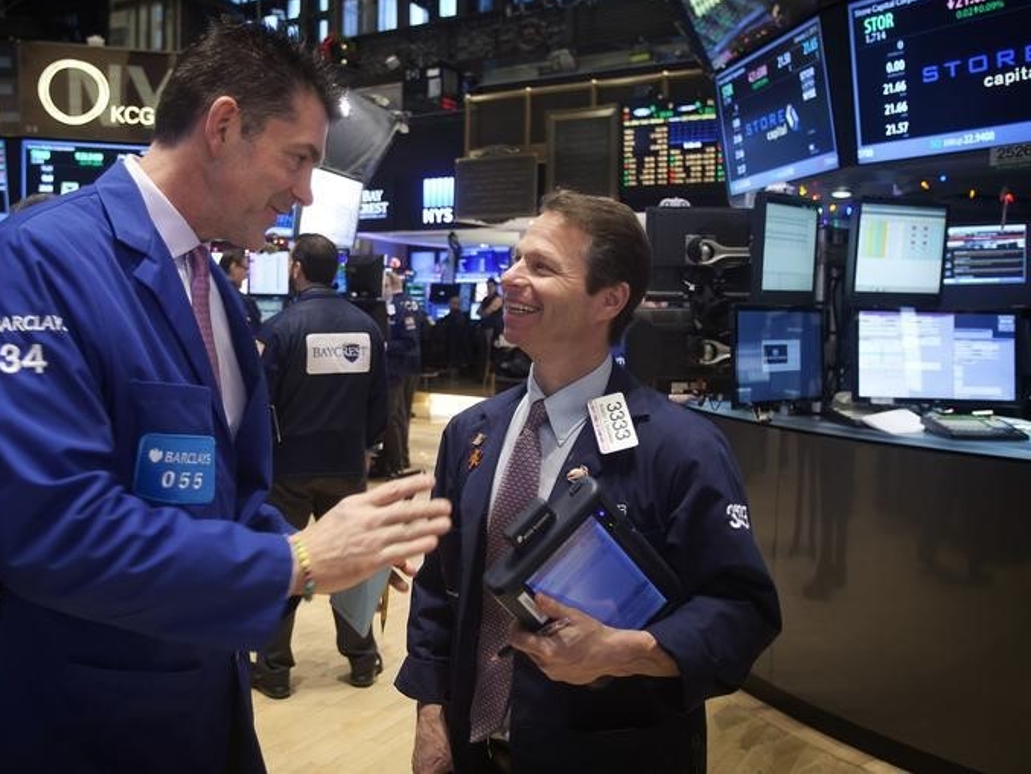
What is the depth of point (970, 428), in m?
3.082
